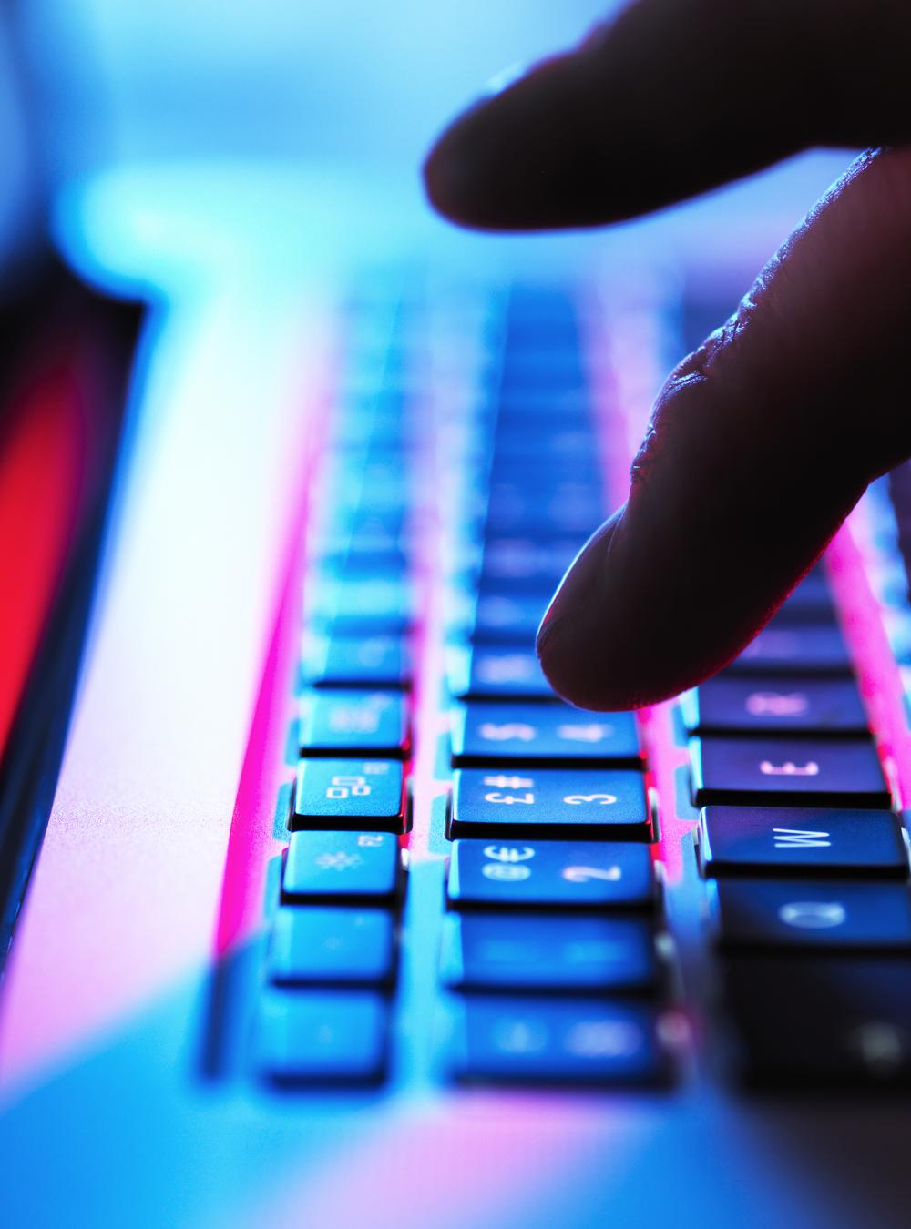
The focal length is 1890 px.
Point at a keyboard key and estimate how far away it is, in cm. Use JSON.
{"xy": [548, 952], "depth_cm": 14.1}
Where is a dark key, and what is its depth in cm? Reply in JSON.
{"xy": [558, 1042], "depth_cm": 13.5}
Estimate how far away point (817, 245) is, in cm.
15.4
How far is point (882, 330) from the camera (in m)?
0.150
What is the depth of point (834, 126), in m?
0.175
